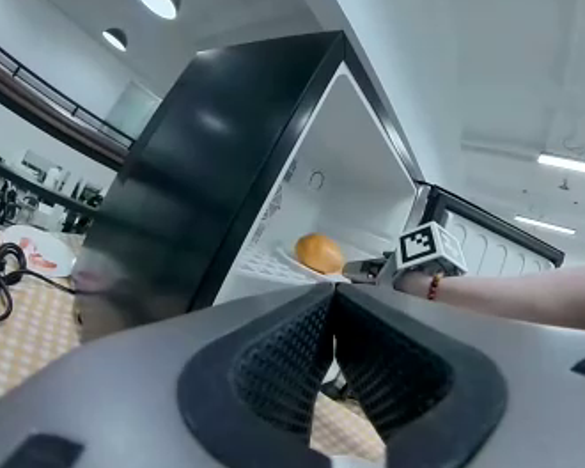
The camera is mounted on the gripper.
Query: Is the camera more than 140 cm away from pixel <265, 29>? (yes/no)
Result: yes
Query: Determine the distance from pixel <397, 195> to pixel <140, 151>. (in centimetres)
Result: 49 cm
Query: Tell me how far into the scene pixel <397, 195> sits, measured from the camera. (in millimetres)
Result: 539 mm
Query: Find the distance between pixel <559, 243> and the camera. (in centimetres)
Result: 423 cm
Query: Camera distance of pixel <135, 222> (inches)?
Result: 13 in
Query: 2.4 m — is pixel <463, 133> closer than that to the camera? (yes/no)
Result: no
